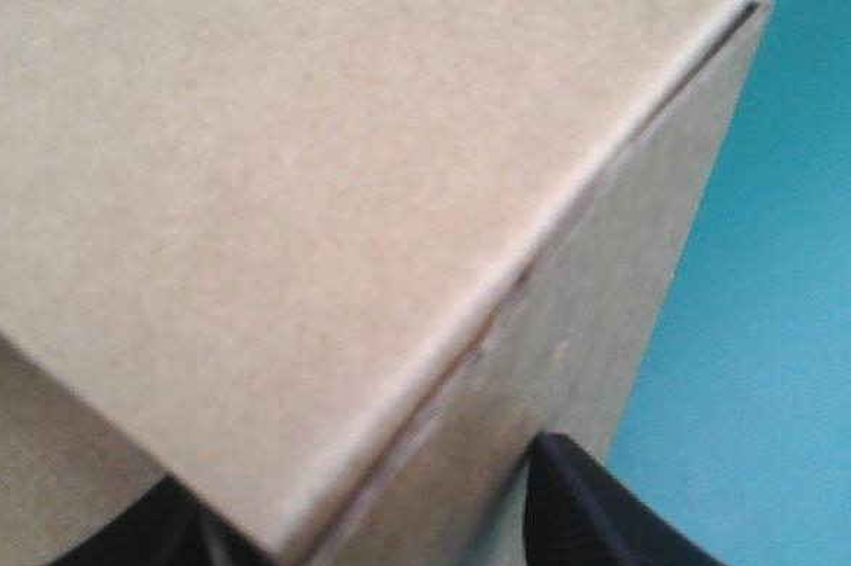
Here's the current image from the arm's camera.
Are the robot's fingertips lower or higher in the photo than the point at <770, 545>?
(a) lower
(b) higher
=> (b)
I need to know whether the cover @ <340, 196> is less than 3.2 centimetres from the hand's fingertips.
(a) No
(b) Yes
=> (a)
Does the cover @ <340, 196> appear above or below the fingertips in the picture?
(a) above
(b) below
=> (a)
